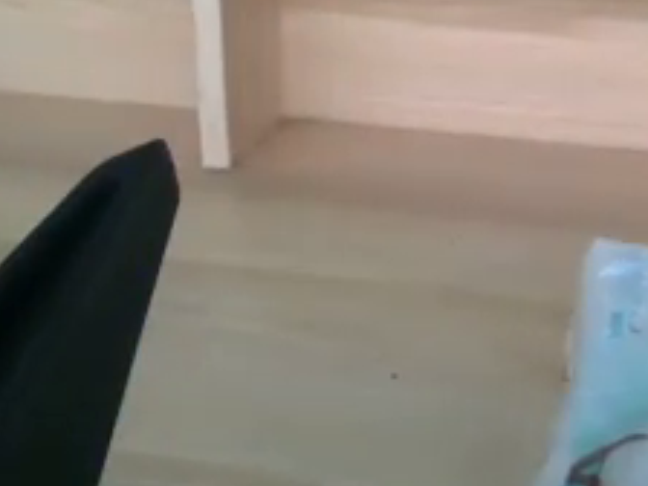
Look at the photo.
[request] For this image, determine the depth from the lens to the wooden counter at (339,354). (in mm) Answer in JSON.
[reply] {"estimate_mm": 451}
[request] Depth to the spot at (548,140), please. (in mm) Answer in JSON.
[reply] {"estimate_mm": 631}
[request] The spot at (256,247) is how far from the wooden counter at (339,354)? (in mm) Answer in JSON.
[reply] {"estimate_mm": 108}
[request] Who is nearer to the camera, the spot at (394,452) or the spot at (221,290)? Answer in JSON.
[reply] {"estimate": "spot at (394,452)"}
